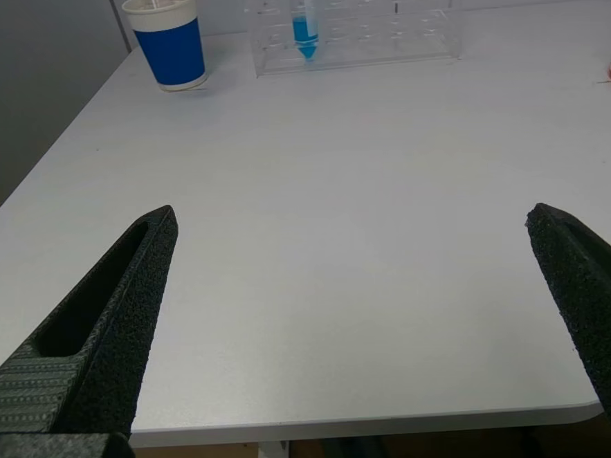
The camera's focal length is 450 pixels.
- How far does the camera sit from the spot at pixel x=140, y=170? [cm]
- Roughly 41.0 centimeters.
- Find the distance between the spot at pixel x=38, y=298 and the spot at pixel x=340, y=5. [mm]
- Roughly 541 millimeters in a straight line.
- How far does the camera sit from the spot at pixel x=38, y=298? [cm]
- Its depth is about 30.2 centimeters.
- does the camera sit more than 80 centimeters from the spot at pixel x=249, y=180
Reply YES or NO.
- NO.
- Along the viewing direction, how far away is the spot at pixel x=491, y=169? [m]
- 0.351 meters or so.
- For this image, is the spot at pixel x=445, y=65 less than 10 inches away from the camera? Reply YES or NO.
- NO.
